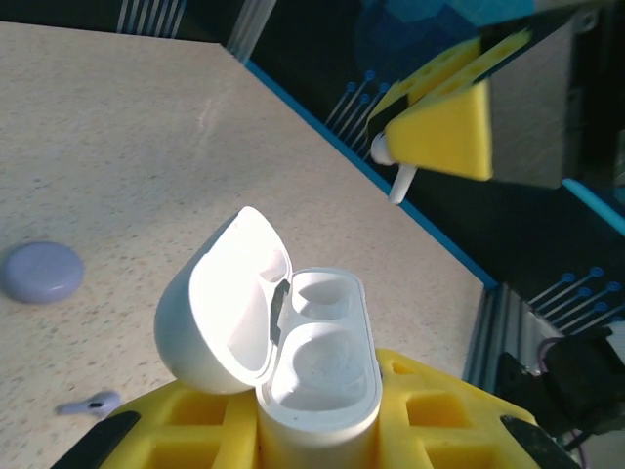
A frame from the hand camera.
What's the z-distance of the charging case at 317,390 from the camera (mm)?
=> ~66 millimeters
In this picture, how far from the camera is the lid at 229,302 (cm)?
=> ~6.5 centimeters
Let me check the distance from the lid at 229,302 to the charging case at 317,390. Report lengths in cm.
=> ~2.2 centimeters
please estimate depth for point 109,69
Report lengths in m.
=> ~0.509 meters
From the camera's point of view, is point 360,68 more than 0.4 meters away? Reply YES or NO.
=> YES
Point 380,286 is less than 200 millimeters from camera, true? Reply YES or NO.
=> NO
